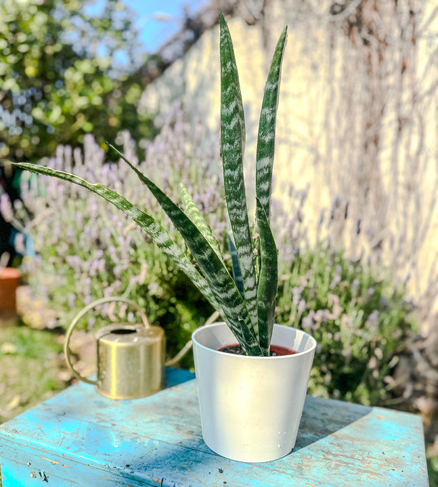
Which is closest to the camera between the green striped leaf at (x=236, y=166) and the brass watering can at (x=124, y=356)? Answer in a sentence.
The green striped leaf sits closer.

how far the brass watering can at (x=124, y=356) from the white ceramic pot at (x=251, y=393)
In centimeters, please. Tell me briefly.
Estimated: 23.7 cm.

How about the white ceramic pot at (x=251, y=393), does it exceed 8 cm across? Reply YES or NO.
YES

Sanity check: how long is the green striped leaf at (x=236, y=166) really? In centimeters, please. Tell me briefly.
Roughly 37.0 cm at its longest.

Find the true width of the snake plant at (x=191, y=225). In centimeters, please. Tell me briefly.
Approximately 30.1 cm.

